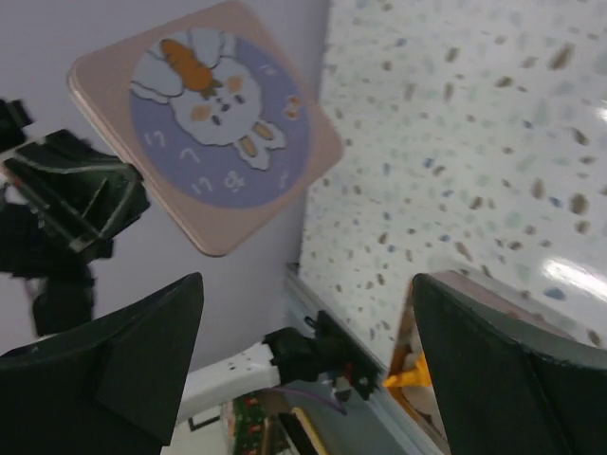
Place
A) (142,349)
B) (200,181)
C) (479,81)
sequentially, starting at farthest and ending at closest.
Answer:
(479,81), (200,181), (142,349)

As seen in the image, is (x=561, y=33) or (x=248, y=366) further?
(x=248, y=366)

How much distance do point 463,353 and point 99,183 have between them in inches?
11.59

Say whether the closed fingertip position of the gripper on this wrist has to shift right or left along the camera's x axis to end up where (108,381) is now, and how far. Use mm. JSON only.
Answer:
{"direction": "left", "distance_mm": 42}

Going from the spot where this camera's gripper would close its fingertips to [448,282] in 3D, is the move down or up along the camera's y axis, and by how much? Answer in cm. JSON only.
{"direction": "down", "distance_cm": 4.1}

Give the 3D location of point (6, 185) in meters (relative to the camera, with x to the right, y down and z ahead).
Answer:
(-0.264, -0.042, 0.319)

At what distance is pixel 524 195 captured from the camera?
0.38m

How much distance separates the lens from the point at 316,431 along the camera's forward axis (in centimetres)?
80.8

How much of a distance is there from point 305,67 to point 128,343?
2.612 ft

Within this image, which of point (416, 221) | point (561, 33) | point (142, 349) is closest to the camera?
point (142, 349)

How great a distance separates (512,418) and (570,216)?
340 mm

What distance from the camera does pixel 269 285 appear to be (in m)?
0.94

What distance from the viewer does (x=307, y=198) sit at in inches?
32.60

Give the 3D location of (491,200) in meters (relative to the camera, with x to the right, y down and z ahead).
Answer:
(0.204, -0.037, 0.418)

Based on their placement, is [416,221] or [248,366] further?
[248,366]

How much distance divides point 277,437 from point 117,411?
95.6 centimetres

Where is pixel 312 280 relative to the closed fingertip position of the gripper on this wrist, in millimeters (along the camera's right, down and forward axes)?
(5, 85, 672)

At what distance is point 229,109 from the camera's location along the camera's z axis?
318mm

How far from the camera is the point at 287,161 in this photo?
1.112 ft

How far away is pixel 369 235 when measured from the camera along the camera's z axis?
0.63 m

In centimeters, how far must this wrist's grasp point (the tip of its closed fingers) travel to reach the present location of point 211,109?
21.8

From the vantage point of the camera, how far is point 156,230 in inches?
29.83

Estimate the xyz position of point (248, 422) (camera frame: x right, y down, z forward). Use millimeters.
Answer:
(-156, 467, 915)

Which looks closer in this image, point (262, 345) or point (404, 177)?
point (404, 177)

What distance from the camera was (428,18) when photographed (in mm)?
493

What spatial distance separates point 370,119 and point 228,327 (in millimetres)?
600

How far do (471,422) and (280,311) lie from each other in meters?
0.91
